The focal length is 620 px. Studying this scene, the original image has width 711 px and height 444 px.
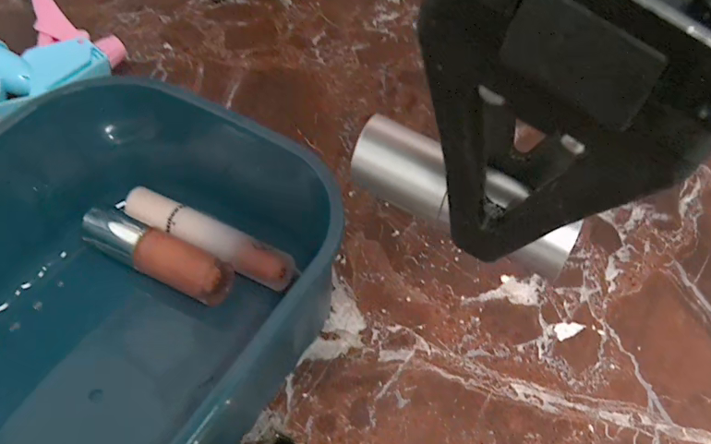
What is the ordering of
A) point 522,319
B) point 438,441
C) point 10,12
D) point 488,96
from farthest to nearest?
1. point 10,12
2. point 522,319
3. point 438,441
4. point 488,96

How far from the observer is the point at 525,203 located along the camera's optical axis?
0.169 meters

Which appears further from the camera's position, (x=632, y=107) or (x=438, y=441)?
(x=438, y=441)

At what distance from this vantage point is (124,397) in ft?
0.969

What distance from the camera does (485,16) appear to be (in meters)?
0.119

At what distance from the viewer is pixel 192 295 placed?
319 millimetres

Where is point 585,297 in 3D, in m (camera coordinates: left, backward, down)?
(-0.125, -0.322, 0.038)

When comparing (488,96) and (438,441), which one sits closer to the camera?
(488,96)

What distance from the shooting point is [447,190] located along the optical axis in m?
0.181

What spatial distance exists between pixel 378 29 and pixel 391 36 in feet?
0.039

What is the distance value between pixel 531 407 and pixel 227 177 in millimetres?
190

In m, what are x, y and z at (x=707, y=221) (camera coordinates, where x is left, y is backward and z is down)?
(-0.212, -0.352, -0.001)

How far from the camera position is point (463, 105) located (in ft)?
0.499

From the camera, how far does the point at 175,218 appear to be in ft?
1.117

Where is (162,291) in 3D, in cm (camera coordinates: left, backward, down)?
(9.5, -33.2, 3.6)

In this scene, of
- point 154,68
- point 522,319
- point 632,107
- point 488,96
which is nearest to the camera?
point 632,107

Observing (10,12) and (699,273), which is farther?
(10,12)

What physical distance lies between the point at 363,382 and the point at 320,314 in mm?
37

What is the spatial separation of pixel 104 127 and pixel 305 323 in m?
0.148

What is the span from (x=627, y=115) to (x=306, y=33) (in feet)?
1.274

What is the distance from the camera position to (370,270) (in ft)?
1.116

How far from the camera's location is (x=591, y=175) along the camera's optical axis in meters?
0.144
